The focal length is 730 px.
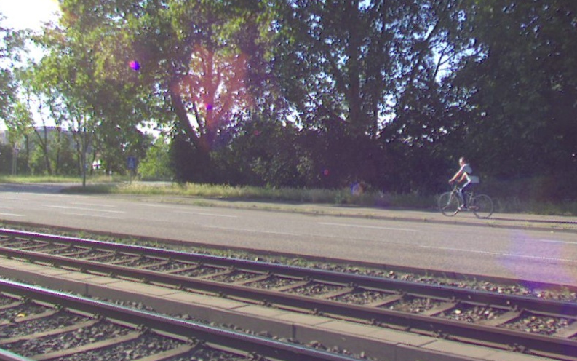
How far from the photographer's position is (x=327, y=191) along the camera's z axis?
33597mm

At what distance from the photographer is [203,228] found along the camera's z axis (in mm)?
17764

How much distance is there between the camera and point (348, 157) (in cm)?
3258

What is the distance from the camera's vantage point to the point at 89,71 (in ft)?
119

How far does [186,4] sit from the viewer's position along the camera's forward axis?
35745mm

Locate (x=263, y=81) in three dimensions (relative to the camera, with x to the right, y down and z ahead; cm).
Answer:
(-121, -457, 3403)

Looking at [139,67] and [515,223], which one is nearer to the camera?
[515,223]

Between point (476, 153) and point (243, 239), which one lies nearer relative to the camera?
point (243, 239)

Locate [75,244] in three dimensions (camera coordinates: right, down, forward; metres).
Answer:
(-3.64, 1.07, 12.44)

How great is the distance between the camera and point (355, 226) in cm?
1956

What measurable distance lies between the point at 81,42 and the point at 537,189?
24.4m

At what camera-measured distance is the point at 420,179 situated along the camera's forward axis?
3002 cm

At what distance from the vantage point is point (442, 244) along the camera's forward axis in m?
14.3

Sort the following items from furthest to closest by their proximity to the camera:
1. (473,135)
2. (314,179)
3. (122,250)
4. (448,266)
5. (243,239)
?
(314,179) > (473,135) > (243,239) > (122,250) > (448,266)

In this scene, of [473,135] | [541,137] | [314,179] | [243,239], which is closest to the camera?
[243,239]

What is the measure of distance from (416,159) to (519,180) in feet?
16.6

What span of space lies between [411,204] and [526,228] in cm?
624

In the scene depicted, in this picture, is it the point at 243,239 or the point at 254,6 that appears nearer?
the point at 243,239

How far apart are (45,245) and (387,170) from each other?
67.2ft

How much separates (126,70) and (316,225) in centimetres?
1676

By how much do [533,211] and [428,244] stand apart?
30.4 feet

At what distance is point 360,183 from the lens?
104 feet

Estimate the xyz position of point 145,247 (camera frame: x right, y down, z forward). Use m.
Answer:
(-2.46, 1.11, 12.48)
